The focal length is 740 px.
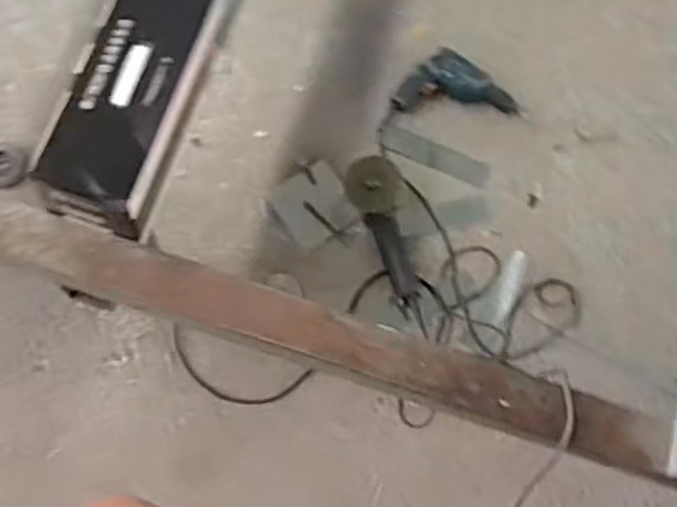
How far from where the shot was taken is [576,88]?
181.8 centimetres

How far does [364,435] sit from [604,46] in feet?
3.661

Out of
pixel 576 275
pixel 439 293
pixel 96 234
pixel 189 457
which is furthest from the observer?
pixel 576 275

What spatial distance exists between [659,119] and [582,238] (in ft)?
1.264

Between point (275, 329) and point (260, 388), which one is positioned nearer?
point (275, 329)

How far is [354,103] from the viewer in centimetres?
177.2

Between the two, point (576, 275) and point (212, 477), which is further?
point (576, 275)

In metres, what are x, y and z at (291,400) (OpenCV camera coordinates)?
(-0.094, 0.294, 1.445)

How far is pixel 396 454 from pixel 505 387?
1.381 feet

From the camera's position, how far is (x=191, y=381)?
56.43 inches

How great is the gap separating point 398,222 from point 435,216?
114 mm

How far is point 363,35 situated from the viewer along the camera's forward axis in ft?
5.738

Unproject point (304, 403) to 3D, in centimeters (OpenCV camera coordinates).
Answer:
(-6.8, 29.9, 144.7)

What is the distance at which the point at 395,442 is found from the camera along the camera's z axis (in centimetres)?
143.5

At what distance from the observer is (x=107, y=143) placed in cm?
101.4

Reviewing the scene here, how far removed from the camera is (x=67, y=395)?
137.0 cm

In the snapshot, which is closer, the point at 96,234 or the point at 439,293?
the point at 96,234

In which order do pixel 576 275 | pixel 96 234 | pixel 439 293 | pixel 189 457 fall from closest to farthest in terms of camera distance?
pixel 96 234
pixel 189 457
pixel 439 293
pixel 576 275

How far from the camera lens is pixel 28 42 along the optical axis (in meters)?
1.681

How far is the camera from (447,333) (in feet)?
5.001

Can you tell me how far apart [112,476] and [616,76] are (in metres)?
1.455

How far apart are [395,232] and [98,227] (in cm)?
67.8

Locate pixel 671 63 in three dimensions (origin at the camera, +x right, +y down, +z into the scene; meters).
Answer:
(0.830, -0.469, 1.943)
